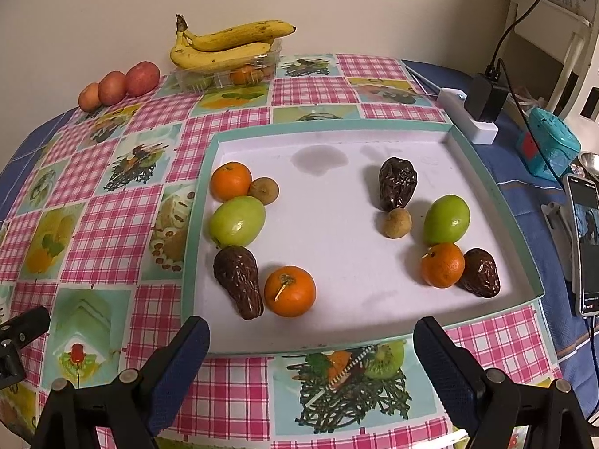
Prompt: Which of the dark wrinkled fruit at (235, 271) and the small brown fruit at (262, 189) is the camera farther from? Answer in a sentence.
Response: Measured from the camera, the farther of the dark wrinkled fruit at (235, 271) and the small brown fruit at (262, 189) is the small brown fruit.

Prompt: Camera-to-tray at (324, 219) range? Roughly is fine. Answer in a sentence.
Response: The range from the camera to the tray at (324, 219) is 9 inches.

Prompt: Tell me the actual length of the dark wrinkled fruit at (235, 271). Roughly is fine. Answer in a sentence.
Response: The estimate for the length of the dark wrinkled fruit at (235, 271) is 2 inches.

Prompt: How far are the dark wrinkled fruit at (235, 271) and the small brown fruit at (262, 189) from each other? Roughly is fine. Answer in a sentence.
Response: The real-world distance between the dark wrinkled fruit at (235, 271) and the small brown fruit at (262, 189) is approximately 3 inches.

